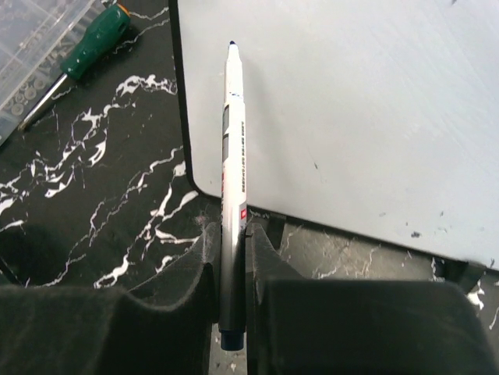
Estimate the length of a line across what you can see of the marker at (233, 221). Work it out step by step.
Real size ≈ 12.5 cm
Edge pixels: (231, 350), (236, 45)
Size in the image = √((236 - 231)² + (350 - 45)²) = 305 px
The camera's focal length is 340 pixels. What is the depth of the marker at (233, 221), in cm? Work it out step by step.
Distance = focal length · real size / size in the image = 340 · 12.5 / 305 = 13.9 cm
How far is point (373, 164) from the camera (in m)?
0.218
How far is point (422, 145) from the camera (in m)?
0.199
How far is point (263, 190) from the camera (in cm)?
26.6
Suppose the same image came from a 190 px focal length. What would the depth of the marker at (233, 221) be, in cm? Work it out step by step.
Distance = focal length · real size / size in the image = 190 · 12.5 / 305 = 7.8 cm
